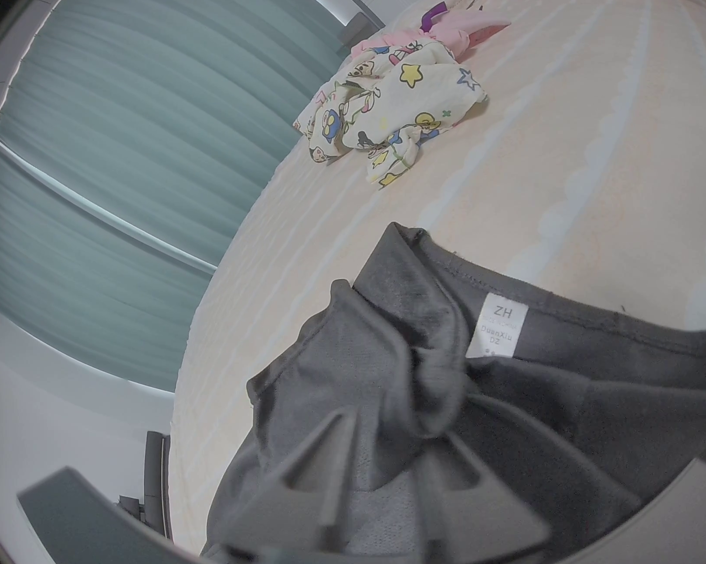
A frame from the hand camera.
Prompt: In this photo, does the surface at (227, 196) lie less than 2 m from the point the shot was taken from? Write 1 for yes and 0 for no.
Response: 1

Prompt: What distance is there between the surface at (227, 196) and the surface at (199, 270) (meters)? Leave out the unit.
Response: 0.564

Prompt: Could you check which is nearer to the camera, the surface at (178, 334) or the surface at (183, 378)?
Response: surface at (183, 378)

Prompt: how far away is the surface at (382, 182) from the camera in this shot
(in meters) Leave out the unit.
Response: 0.203

